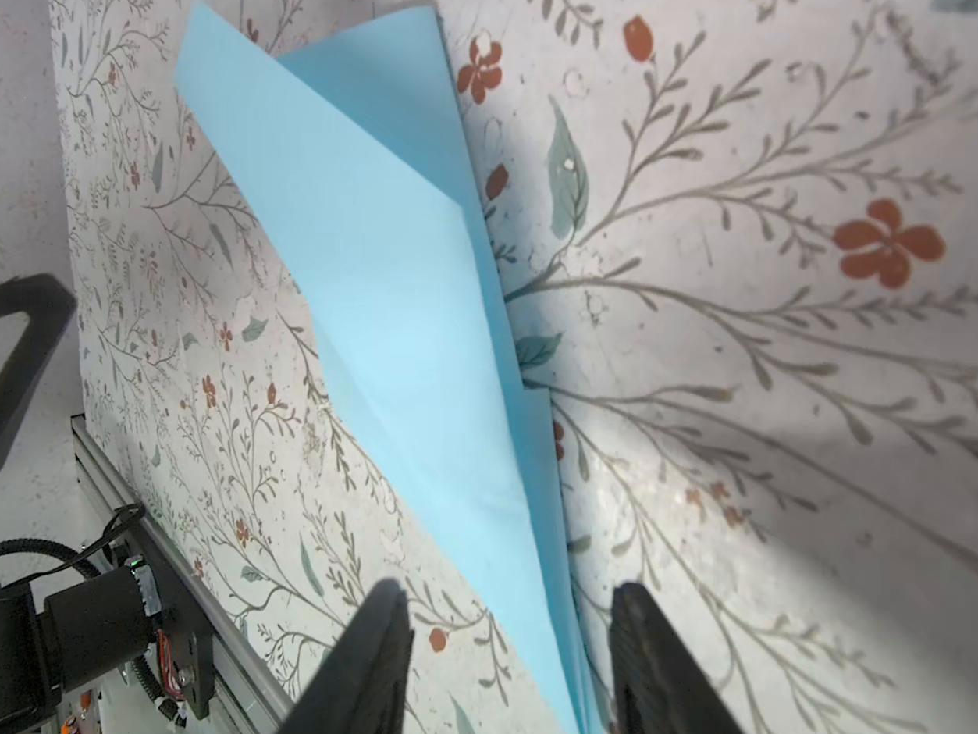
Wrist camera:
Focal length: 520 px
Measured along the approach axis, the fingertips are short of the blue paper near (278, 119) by 11.0 cm.
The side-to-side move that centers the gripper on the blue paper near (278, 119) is 7.1 cm to the left.
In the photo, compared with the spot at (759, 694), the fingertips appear higher.
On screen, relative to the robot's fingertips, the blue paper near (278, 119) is higher.
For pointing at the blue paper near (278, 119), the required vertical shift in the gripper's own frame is up.
